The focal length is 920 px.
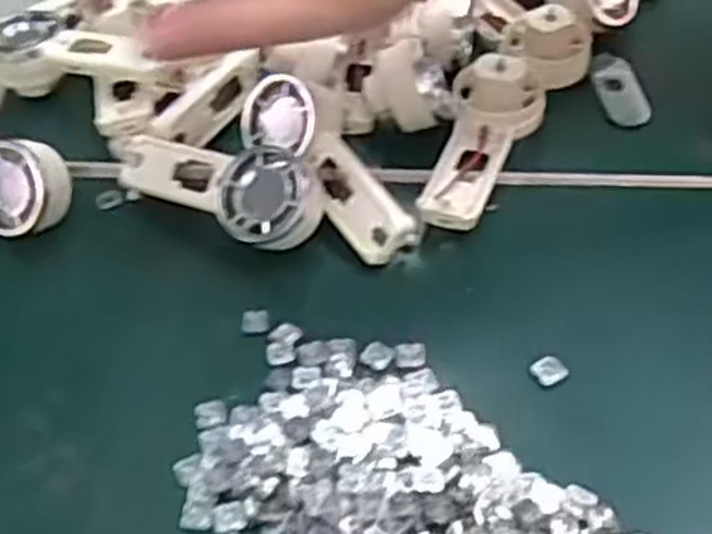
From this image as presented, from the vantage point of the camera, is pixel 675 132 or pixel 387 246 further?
pixel 675 132

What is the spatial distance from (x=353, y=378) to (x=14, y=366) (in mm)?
134

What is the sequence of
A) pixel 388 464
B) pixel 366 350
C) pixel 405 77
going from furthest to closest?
pixel 405 77 → pixel 366 350 → pixel 388 464

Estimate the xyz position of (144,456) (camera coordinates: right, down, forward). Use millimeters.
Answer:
(-76, 68, 326)

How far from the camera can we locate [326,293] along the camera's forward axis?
0.367m

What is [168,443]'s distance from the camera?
1.078 ft

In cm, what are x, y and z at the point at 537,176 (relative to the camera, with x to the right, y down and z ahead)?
(7.8, -3.9, 40.4)

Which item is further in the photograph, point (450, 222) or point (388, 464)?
point (450, 222)

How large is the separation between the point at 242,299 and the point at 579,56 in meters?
0.195

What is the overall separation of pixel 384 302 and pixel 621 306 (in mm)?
93

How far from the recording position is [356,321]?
14.09 inches

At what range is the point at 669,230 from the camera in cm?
38.9

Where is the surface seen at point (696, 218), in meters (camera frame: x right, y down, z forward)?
(0.140, -0.020, 0.391)

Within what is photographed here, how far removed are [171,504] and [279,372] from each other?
0.063m

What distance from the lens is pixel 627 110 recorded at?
42.6 cm

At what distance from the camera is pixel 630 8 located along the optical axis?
0.445 meters

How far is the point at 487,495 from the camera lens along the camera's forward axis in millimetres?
304

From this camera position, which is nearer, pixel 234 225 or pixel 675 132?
pixel 234 225

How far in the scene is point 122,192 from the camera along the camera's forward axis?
1.329ft

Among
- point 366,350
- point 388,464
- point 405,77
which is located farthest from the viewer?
point 405,77

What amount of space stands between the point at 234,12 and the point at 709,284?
0.213 metres

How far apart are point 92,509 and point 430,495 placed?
0.116 m

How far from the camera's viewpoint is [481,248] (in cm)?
38.4
